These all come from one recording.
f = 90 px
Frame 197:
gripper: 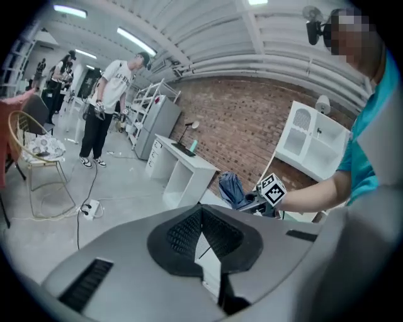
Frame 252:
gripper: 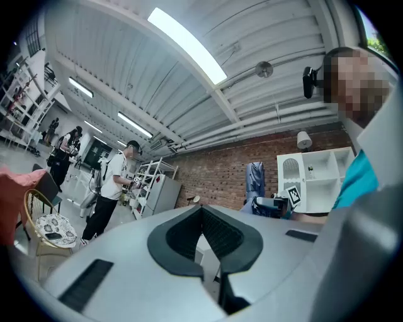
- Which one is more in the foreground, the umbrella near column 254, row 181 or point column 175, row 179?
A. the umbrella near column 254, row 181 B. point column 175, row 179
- A
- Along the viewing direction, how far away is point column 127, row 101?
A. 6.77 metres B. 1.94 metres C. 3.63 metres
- B
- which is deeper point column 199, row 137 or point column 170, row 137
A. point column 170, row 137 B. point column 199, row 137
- A
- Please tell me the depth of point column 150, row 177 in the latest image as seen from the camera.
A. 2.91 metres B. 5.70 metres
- A
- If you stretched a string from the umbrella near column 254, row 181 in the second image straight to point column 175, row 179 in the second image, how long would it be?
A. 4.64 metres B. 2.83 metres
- B
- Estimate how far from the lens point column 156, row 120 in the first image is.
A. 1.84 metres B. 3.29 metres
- A
